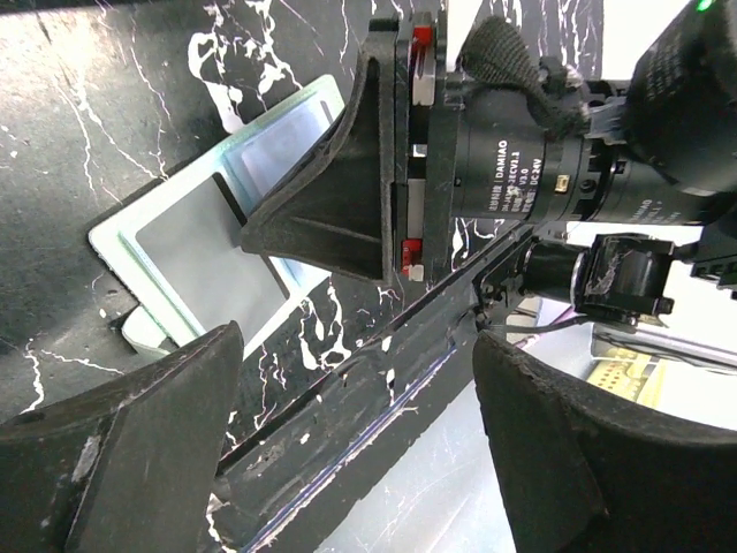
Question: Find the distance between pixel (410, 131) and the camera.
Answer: 16.1 cm

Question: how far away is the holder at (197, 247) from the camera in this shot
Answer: 21.9 cm

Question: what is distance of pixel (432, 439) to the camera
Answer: 43.3 cm

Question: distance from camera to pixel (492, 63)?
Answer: 14.3 cm

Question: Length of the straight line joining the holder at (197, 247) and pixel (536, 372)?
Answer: 17.1 cm

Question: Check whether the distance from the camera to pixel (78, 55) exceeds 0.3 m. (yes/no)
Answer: No

